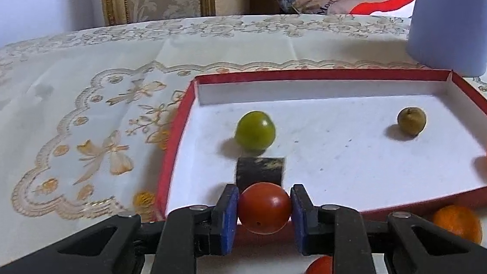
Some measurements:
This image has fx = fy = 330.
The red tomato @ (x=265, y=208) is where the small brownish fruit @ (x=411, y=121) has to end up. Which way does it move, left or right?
left
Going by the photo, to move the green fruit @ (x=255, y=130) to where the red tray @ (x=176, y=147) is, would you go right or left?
left
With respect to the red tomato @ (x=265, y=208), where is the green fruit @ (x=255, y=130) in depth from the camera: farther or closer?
farther
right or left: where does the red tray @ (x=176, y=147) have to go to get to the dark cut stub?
right
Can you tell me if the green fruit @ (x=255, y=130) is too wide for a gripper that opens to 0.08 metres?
no
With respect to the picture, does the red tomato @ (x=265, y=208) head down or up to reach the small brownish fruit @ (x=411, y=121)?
up
